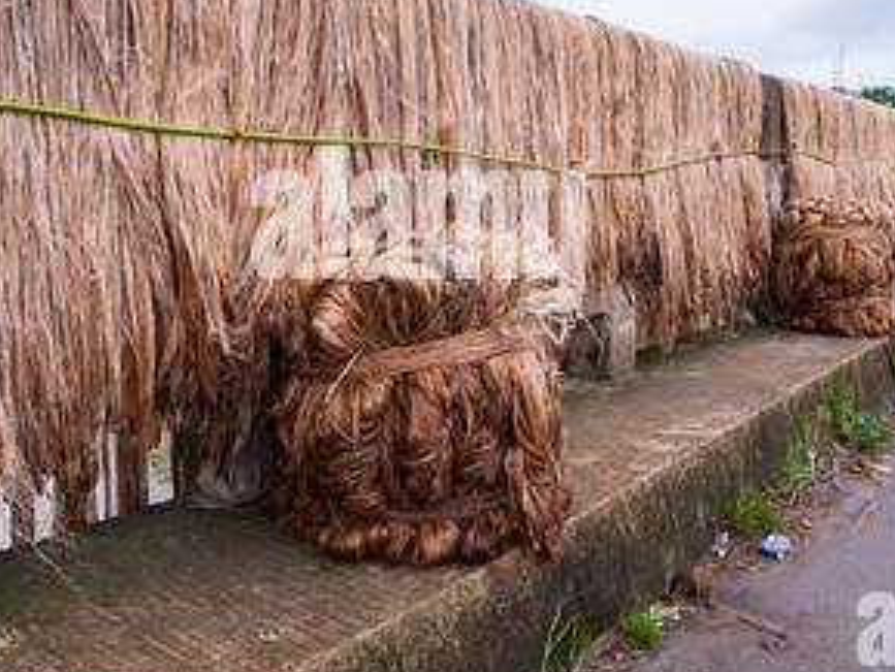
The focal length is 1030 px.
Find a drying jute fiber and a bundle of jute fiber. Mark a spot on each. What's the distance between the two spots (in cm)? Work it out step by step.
Drying jute fiber: pixel (834, 270), depth ≈ 393.2 cm
Bundle of jute fiber: pixel (422, 422), depth ≈ 182.7 cm
Offset in the image plane ≈ 159.8 cm
Depth offset = 393.2 - 182.7 = 210.5 cm
Total distance = √(offset in the image plane² + depth offset²) = √(159.8² + 210.5²) = 264.3 cm
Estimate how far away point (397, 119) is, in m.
2.271
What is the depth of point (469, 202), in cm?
244.5
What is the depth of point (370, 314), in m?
1.886
